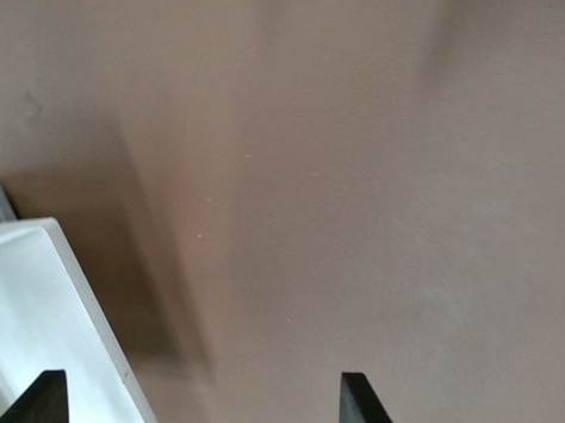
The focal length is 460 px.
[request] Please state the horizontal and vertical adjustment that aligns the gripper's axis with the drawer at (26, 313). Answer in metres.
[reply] The sideways and vertical offset from the gripper's axis to the drawer at (26, 313) is 0.162 metres left and 0.033 metres down.
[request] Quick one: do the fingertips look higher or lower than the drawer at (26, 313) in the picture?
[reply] In the picture, the fingertips appear lower than the drawer at (26, 313).
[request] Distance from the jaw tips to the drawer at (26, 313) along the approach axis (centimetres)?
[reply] Approx. 21.8 centimetres.
